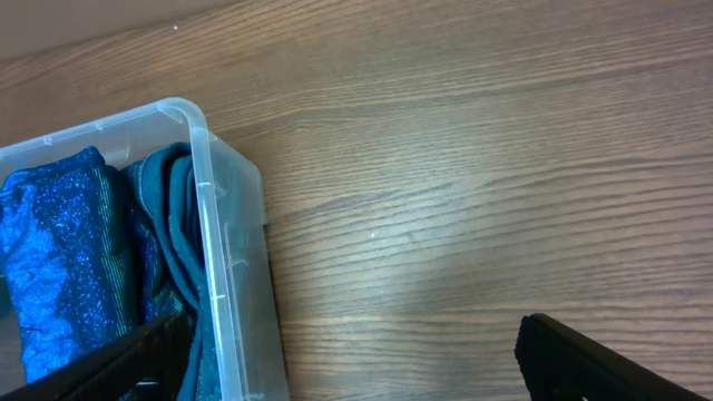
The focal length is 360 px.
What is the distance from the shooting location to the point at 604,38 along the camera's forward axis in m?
0.348

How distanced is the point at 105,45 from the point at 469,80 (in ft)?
1.527

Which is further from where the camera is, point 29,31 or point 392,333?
point 29,31

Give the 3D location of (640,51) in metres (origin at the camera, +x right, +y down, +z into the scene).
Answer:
(0.273, -0.140, 0.340)

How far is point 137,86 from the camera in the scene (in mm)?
452

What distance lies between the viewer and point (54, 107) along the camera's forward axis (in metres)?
0.475

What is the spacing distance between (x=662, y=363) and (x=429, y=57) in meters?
0.349

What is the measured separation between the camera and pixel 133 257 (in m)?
0.299

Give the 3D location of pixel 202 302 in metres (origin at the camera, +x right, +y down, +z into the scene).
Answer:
(-0.128, 0.088, 0.305)

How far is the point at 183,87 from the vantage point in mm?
438

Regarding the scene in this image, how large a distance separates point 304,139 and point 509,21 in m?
0.246

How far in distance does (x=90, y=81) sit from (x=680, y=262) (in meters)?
0.679

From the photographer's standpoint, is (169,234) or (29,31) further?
(29,31)

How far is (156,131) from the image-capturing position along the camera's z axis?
29.8cm

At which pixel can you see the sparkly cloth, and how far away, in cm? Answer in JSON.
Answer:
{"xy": [56, 256], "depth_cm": 27.1}

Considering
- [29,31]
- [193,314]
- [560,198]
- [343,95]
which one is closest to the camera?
[193,314]

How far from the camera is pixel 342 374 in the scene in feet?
1.161

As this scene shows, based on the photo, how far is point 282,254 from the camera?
0.383m
